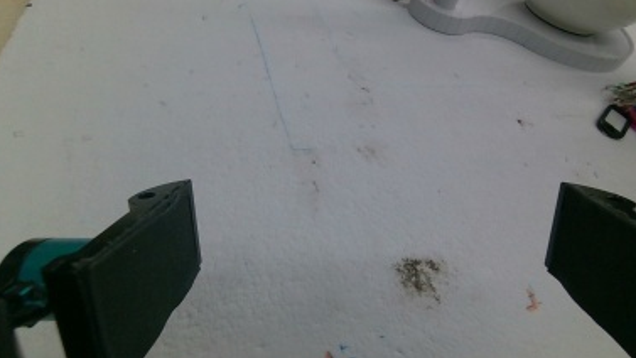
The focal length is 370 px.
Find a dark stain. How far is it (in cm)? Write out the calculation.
Location: (419, 271)
Opposite edges: (416, 293), (420, 258)
Size in the image = sqrt((420 - 416)**2 + (293 - 258)**2) = 35 px
Real size ~ 1.6 cm
Distance from the camera = focal length * real size / size in the image = 370 * 1.6 / 35 = 16.9 cm
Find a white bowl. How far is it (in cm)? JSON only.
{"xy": [589, 2], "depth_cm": 30.9}
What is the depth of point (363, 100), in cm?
23.5
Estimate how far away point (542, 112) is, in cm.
27.7
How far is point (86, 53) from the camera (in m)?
0.205
